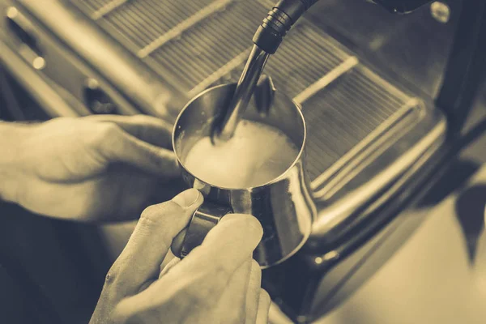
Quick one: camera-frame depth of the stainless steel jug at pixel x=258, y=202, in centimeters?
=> 48.5 centimeters from the camera.
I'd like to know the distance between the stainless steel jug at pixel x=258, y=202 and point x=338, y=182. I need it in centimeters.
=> I'd say 12.9 centimeters.
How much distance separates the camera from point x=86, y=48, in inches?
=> 26.4 inches, roughly.
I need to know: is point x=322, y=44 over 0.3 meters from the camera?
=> Yes.
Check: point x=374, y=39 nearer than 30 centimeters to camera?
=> No.
